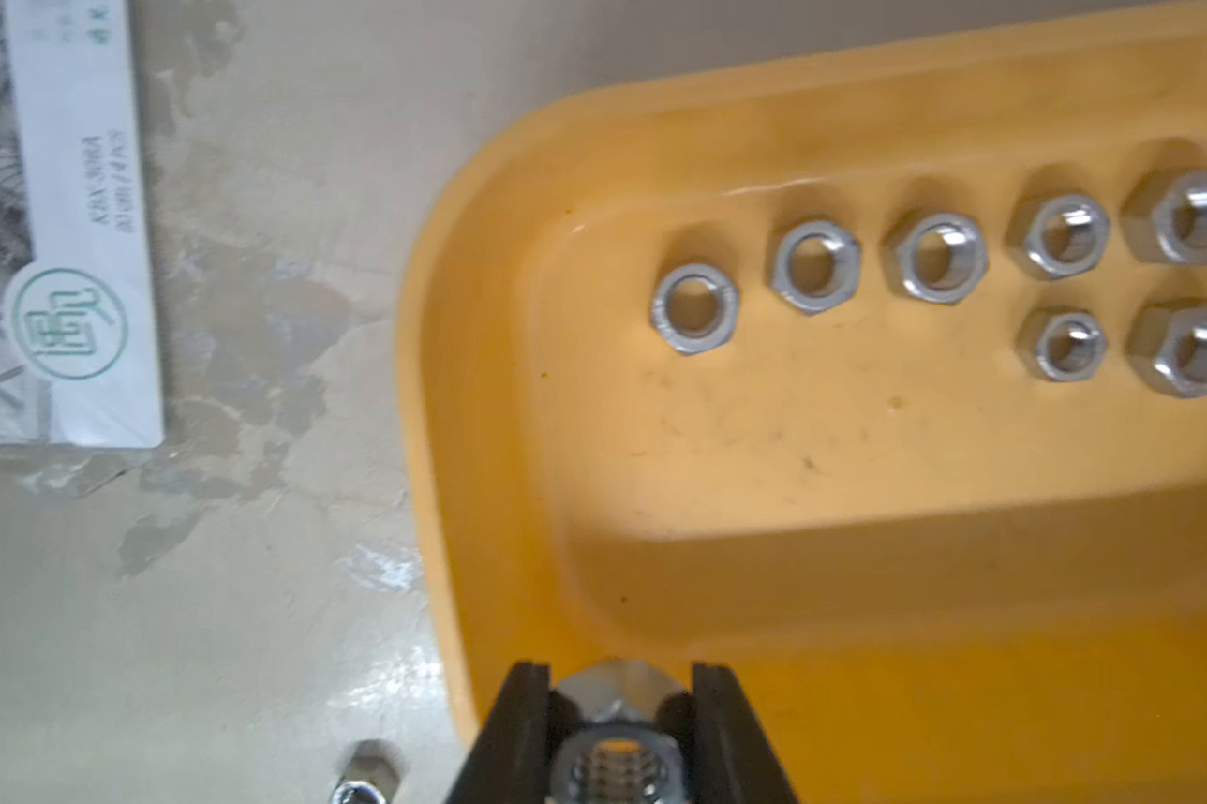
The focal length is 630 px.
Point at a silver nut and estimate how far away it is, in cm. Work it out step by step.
Pixel: (1190, 342)
Edges: (1188, 299), (1188, 397)
Span in pixels = 397 - 299 = 98 px
True span ~ 2.6 cm
Depth = focal length * true span / span in pixels = 630 * 2.6 / 98 = 16.7 cm
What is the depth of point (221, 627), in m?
0.21
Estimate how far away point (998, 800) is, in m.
0.15
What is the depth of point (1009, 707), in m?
0.18
